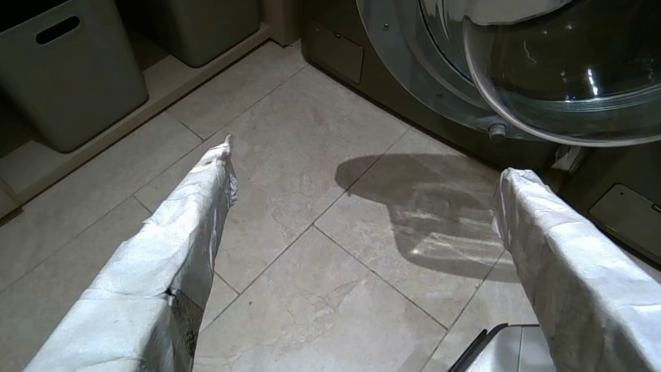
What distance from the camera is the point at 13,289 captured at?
83.2 cm

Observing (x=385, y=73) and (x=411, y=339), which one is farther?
(x=385, y=73)

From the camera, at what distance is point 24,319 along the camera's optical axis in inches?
31.60

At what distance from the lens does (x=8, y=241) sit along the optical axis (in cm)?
88.4

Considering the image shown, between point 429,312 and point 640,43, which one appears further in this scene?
point 429,312

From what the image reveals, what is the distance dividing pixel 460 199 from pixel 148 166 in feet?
2.350

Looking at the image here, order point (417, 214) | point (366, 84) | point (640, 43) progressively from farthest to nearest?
point (366, 84) → point (417, 214) → point (640, 43)

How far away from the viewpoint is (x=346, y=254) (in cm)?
89.4

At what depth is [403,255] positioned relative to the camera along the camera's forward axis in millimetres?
897

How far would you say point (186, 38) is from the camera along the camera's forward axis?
3.436ft

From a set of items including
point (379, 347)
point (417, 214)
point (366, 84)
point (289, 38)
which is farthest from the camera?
point (289, 38)

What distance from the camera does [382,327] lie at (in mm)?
813

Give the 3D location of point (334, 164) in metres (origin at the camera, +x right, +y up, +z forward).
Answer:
(0.008, 0.050, 1.021)

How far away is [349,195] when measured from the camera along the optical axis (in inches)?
38.38

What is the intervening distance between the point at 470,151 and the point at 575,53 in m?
0.500

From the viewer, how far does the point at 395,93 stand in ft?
3.408

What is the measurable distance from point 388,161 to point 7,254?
83.8 centimetres

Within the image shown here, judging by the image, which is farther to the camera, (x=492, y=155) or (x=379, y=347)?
(x=492, y=155)

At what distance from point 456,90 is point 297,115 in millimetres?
566

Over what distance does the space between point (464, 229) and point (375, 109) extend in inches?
15.20

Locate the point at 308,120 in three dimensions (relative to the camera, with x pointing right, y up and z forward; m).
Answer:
(-0.057, 0.164, 1.092)

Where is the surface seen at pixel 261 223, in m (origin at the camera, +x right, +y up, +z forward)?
(-0.150, -0.081, 0.929)

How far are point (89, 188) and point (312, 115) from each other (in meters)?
0.545
